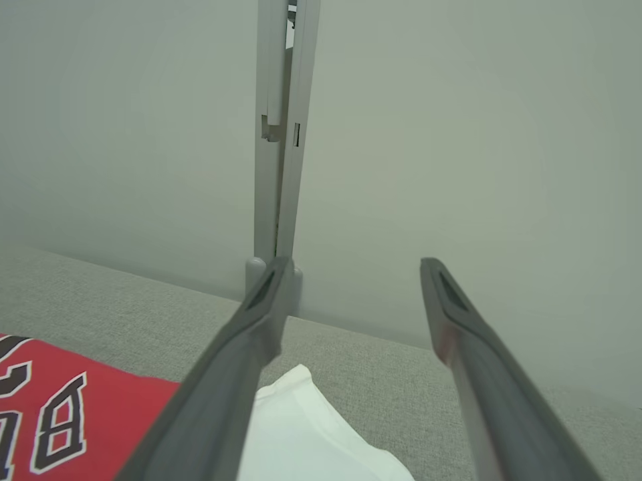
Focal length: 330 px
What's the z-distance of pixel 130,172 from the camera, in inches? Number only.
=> 23.9
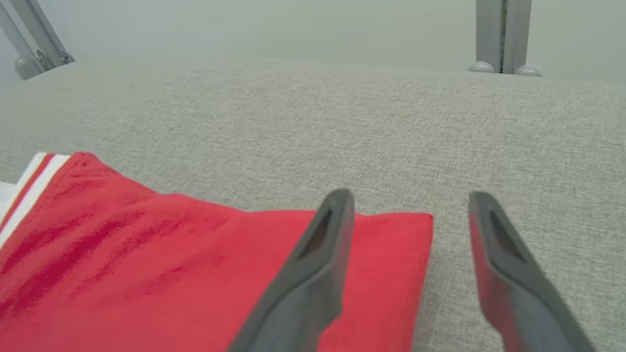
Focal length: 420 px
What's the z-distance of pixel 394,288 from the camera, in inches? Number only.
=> 6.5
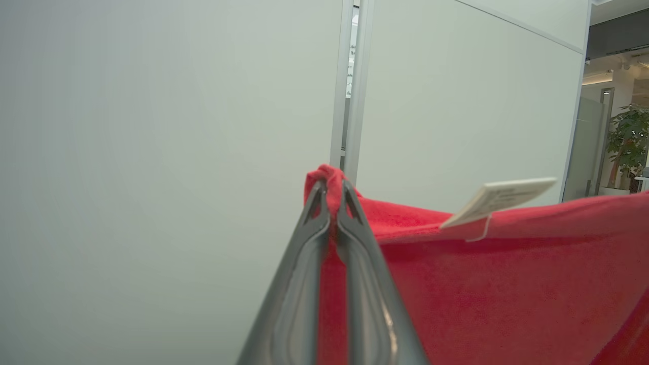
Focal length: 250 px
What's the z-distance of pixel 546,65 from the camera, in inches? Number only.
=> 34.0
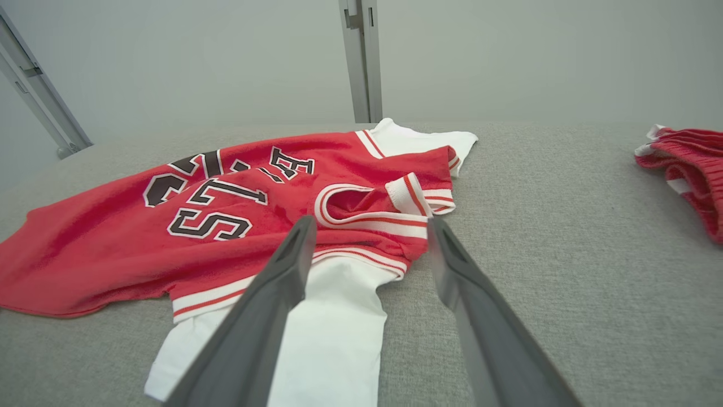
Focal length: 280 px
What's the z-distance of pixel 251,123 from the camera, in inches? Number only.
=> 31.4
